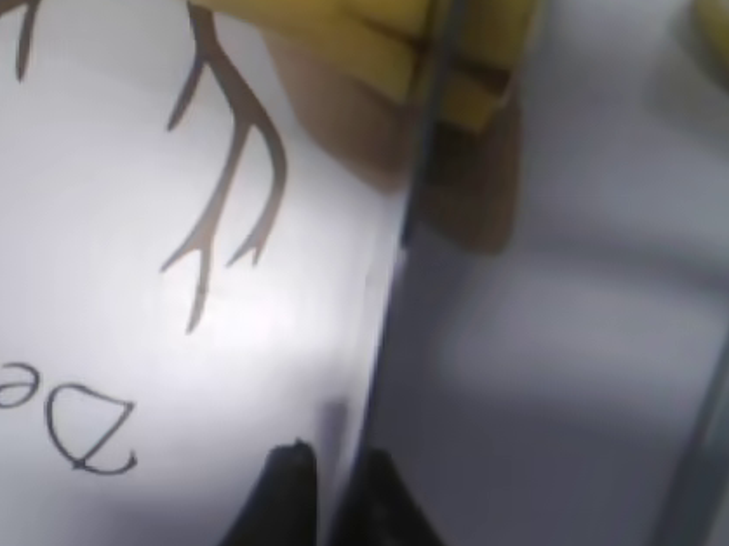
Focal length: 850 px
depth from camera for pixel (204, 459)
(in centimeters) Approximately 14.1 cm.
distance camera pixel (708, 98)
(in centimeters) Approximately 13.4 cm.
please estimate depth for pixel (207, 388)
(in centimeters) Approximately 14.0 cm.
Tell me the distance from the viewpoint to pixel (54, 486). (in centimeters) Approximately 14.3 cm.
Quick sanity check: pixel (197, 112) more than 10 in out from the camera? Nope.
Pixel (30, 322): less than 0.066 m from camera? Nope.
